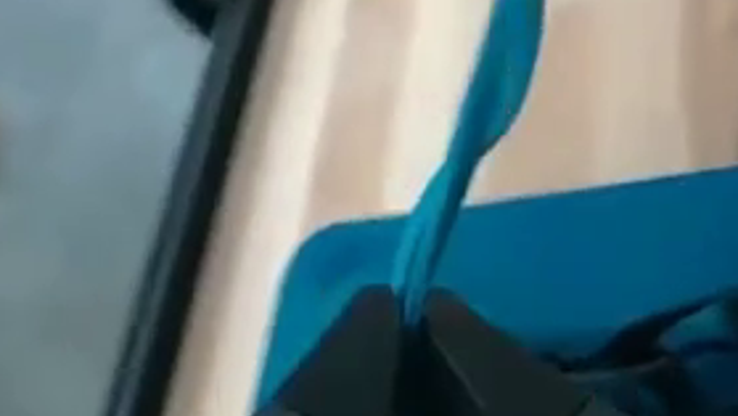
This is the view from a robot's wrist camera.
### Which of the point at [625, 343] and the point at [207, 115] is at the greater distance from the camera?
The point at [207, 115]

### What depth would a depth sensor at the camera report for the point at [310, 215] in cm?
36.3 centimeters

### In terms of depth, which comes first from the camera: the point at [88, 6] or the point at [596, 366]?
The point at [596, 366]

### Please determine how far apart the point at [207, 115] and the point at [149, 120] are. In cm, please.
183.1 centimeters

